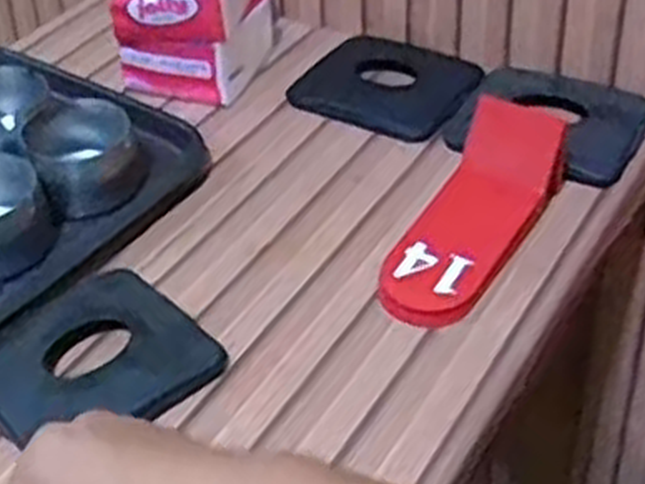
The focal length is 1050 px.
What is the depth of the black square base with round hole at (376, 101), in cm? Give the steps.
Opposite edges: (287, 99), (484, 73)
Physical size ≈ 15.8 cm
Size in pixels = √((484 − 287)² + (99 − 73)²) = 199 px
Distance = focal length × physical size ÷ size in pixels = 1050 × 15.8 ÷ 199 = 83.4 cm
